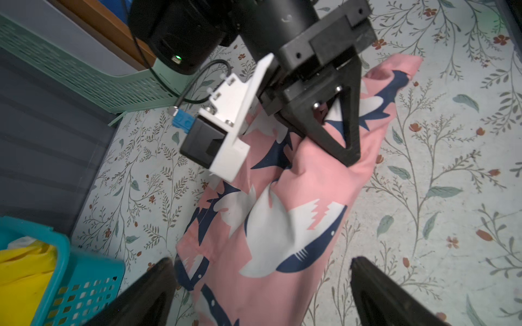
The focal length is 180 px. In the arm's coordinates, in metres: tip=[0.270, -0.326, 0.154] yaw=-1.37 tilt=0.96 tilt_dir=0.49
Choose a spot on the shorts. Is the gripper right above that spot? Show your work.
Shorts: pixel (285, 225)
Going straight down, the gripper lands at: (290, 260)
Error right in the picture ≈ -0.002 m
Error up in the picture ≈ 0.025 m
Picture right, in the arm's axes = (cos(yaw), sin(yaw)) = (cos(-1.37), sin(-1.37)) = (0.199, -0.980)
Picture up, in the arm's axes = (-sin(yaw), cos(yaw)) = (0.980, 0.199)
Move = error right · picture right + error up · picture up = -0.002 · (0.199, -0.980) + 0.025 · (0.980, 0.199) = (0.024, 0.007) m
New position = tip + move = (0.270, -0.326) + (0.024, 0.007) = (0.294, -0.319) m
Distance to move = √(0.024² + 0.007²) = 0.025 m
Lined up (within 0.02 m)? 0.025 ≥ 0.02, so no
